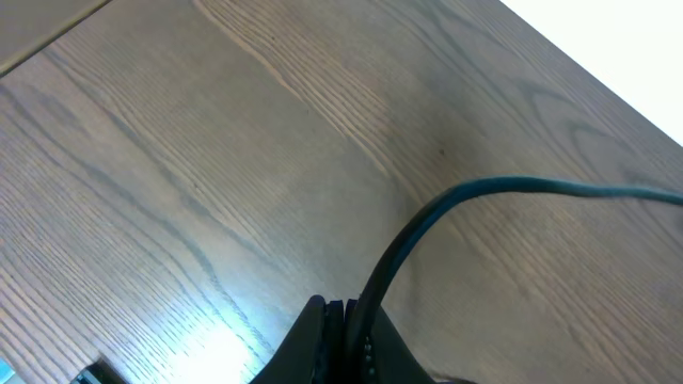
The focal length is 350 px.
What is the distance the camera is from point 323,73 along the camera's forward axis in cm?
49.3

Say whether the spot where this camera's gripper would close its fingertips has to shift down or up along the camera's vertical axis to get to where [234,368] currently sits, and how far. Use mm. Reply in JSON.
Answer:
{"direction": "down", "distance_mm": 168}

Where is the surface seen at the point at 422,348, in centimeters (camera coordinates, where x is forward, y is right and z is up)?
(42.0, 9.5, -19.0)

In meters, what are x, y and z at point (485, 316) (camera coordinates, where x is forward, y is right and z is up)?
(0.437, 0.179, -0.157)

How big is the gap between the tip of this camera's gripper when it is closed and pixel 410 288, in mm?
361

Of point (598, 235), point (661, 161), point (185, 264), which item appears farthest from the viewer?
point (661, 161)

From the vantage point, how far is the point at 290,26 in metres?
0.505

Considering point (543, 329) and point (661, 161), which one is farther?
point (661, 161)

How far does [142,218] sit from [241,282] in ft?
0.477

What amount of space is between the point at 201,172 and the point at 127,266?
0.140 metres

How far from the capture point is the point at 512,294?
447mm

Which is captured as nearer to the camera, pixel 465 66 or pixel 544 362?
pixel 544 362

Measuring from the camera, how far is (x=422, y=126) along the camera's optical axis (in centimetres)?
48.9

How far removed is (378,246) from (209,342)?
229mm

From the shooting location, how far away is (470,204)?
470mm

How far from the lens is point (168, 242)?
0.419m

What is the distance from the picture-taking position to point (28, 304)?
1.273ft

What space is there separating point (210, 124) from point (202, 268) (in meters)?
0.187

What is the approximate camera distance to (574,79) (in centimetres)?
53.5

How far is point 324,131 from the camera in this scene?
0.472 m

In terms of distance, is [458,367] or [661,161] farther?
[661,161]

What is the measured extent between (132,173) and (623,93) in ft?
2.347

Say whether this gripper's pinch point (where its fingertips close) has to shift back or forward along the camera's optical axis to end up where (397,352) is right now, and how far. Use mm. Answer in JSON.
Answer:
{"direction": "back", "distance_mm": 32}

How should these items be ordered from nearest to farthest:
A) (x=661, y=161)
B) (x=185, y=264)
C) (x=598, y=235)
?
(x=185, y=264) → (x=598, y=235) → (x=661, y=161)

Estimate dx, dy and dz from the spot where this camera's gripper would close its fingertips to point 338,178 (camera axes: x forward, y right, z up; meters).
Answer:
(0.364, -0.006, 0.052)

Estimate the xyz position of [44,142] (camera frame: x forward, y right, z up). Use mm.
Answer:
(430, -376, 63)

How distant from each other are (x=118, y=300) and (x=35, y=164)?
0.659ft
